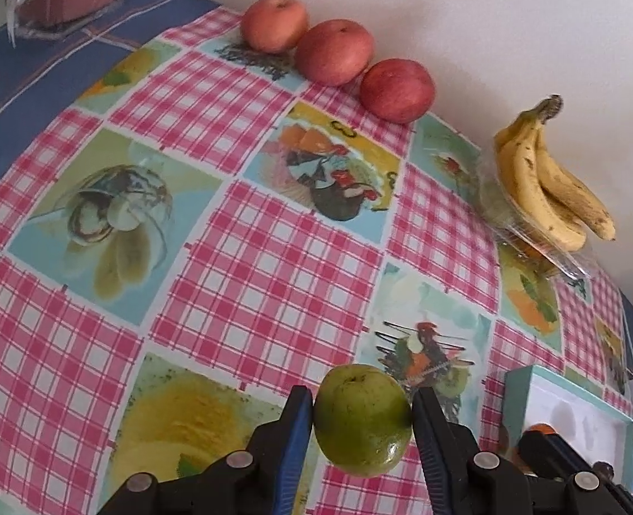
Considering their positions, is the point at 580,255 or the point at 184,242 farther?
the point at 580,255

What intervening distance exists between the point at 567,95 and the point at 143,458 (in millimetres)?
535

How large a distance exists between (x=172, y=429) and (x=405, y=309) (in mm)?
179

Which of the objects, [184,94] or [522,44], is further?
[522,44]

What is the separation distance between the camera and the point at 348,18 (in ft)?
1.128

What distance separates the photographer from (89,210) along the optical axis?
0.619ft

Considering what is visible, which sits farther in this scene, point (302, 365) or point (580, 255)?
point (580, 255)

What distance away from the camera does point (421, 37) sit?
33.6 cm

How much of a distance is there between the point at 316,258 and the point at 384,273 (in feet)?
0.176

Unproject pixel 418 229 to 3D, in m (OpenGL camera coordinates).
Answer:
(0.086, 0.025, -0.283)

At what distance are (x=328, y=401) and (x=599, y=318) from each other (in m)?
0.517

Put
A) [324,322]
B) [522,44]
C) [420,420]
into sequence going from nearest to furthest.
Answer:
[420,420] → [324,322] → [522,44]

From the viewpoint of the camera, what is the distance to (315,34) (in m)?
0.296

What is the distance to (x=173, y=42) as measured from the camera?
0.281 metres

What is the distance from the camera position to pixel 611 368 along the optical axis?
0.339 metres

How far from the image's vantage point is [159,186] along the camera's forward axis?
215mm

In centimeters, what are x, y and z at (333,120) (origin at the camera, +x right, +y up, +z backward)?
(1.3, 13.1, -30.9)

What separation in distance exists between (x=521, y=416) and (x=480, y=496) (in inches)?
8.32

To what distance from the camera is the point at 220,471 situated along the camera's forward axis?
6.6 centimetres

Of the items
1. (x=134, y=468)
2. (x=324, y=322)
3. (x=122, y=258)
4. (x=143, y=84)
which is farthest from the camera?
(x=143, y=84)

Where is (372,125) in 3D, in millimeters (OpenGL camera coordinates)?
(55, 139, -336)

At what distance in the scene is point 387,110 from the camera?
32.8 centimetres

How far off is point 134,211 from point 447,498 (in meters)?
0.222
